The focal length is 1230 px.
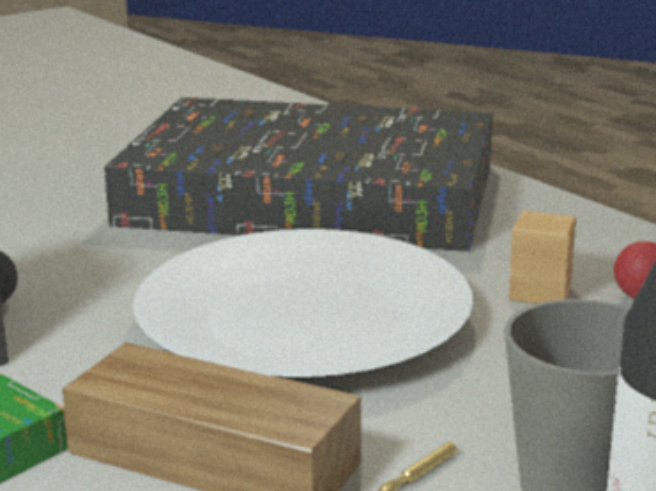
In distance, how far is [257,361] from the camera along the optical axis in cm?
78.3

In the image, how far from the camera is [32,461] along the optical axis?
0.686 meters

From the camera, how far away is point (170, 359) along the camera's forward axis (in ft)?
2.333

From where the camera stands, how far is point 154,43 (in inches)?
62.58

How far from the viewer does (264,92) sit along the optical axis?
137.5 centimetres

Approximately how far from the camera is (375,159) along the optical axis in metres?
1.001

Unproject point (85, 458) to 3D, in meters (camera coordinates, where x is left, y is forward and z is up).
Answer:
(0.136, 0.695, -0.120)

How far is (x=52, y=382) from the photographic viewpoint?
777 millimetres

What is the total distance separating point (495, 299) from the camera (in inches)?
34.66

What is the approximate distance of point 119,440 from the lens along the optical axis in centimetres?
67.8
